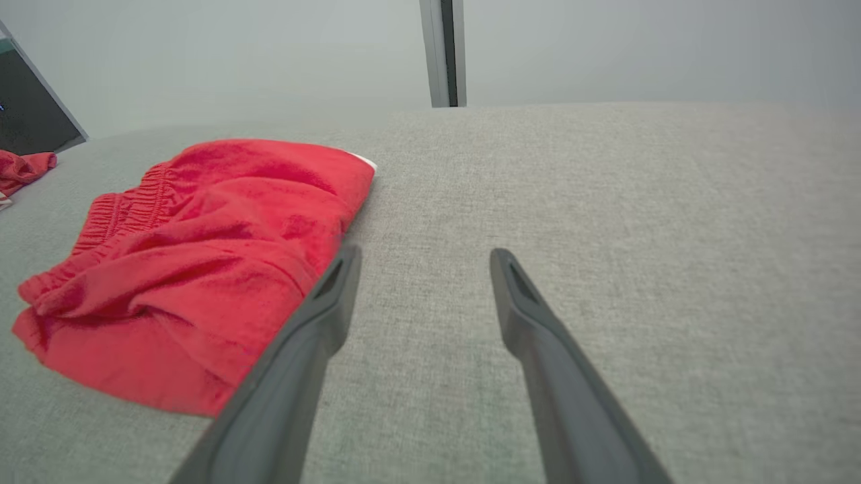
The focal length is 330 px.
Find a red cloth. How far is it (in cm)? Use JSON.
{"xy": [177, 288], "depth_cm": 13.8}
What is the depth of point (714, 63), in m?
0.515
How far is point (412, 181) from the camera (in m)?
0.239
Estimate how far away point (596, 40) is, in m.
0.535
